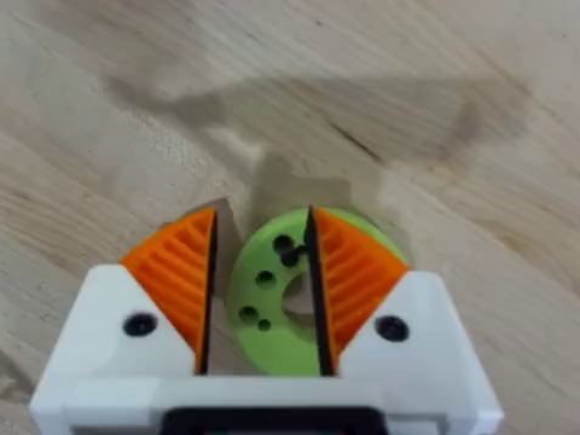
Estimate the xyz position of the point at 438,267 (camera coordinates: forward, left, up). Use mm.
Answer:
(235, -76, -26)

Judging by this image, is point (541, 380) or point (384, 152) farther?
point (541, 380)

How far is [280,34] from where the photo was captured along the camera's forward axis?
212 mm

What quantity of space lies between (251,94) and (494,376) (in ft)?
0.65

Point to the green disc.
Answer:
[271,320]

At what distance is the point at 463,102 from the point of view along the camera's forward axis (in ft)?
0.73

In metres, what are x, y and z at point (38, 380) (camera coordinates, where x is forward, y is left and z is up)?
(0.229, 0.136, -0.088)

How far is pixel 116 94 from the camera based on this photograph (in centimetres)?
21.0

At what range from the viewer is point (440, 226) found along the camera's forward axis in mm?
232

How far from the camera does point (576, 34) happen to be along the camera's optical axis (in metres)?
0.22

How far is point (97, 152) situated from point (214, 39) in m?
0.08

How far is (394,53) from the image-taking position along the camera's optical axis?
21.8cm

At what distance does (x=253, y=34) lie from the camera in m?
0.21

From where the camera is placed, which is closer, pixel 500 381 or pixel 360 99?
pixel 360 99

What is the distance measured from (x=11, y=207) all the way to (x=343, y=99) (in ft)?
0.58

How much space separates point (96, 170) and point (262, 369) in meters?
0.13

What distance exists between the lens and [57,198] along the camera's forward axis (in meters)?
0.21
